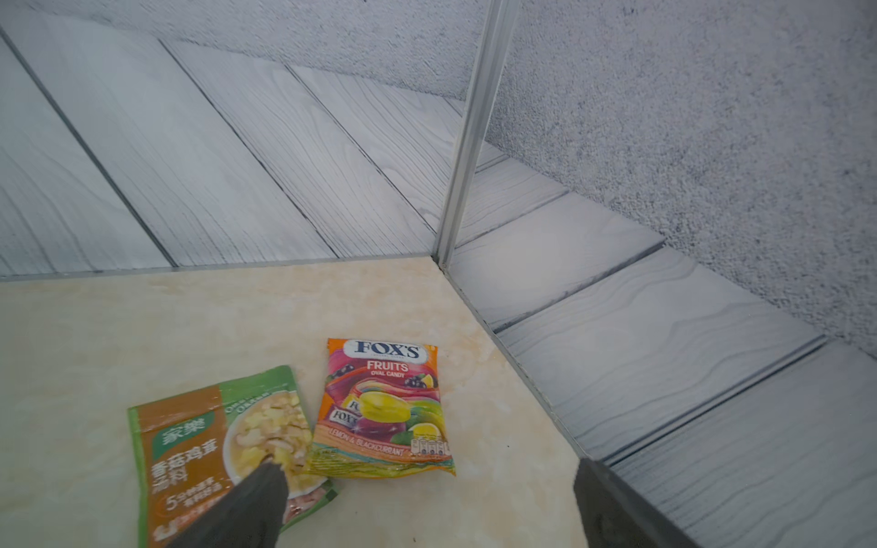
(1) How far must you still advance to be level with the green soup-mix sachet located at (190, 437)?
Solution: About 0.110 meters along the axis.
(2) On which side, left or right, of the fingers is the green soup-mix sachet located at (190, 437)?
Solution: From what I can see, left.
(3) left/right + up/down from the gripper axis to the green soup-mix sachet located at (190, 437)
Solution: The gripper should go 0.199 meters to the left and 0.123 meters down.
